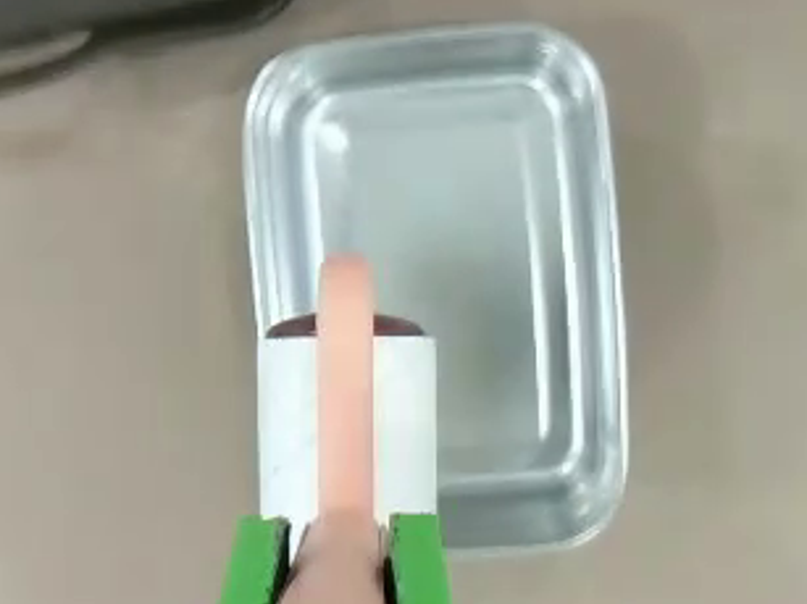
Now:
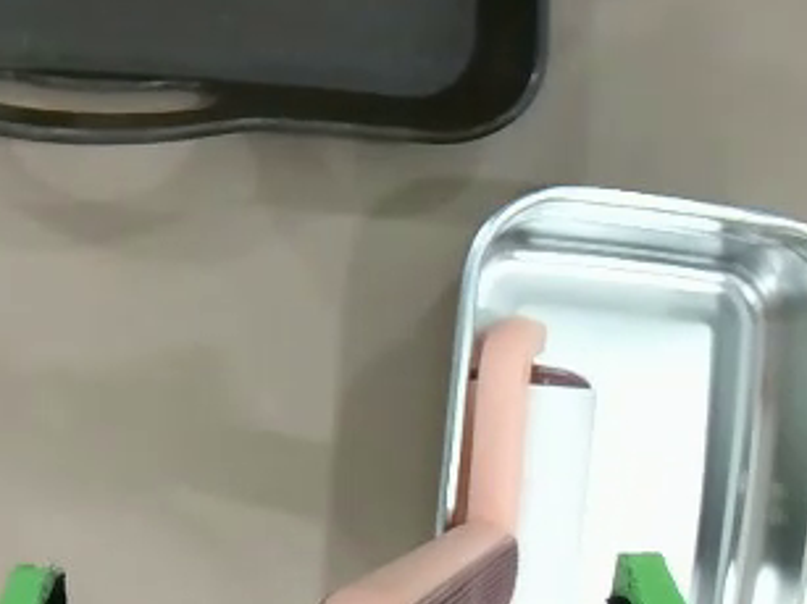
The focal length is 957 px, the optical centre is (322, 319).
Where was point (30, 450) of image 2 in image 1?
[24, 318]
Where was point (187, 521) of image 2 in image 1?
[138, 349]
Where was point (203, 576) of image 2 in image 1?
[157, 389]
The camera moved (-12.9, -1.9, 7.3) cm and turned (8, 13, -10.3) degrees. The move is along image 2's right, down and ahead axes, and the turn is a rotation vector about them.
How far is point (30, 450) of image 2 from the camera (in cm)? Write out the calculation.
Same point in image 1: (24, 318)
Lens distortion: too large to triangulate
Depth ≈ 29.6 cm
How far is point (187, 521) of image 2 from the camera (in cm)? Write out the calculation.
Same point in image 1: (138, 349)
Lens distortion: small
With the camera's turn undone = (138, 349) rotated by (-8, -13, 10.3) degrees = (-120, 434)
Disparity in x = -120 - 187 = -307 px
Pixels from centre = -120 - 322 = -442 px
Depth = (focal length · move right - pixels from centre · move ahead) / disparity = (957 · (-12.9) - (-442) · 7.3) / (-307) = (-12345.3 - (-3226.6)) / (-307) = -9118.7 / (-307) = 29.7 cm
